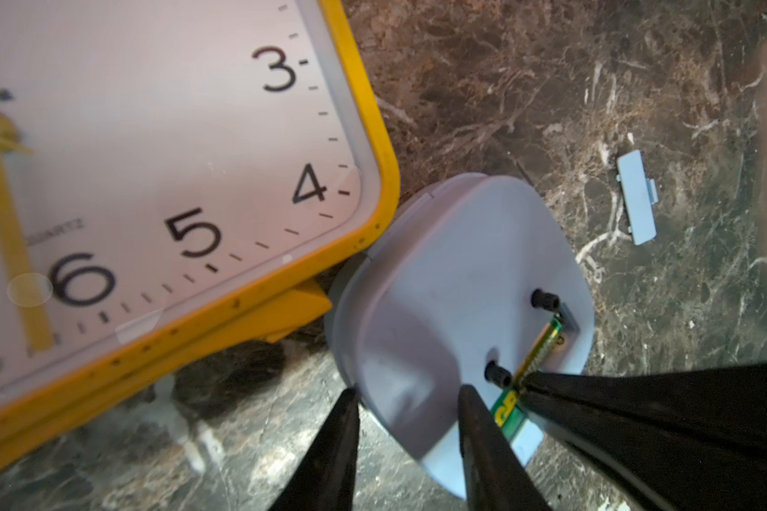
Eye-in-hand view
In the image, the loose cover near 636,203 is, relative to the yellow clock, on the right.
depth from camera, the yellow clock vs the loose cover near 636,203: closer
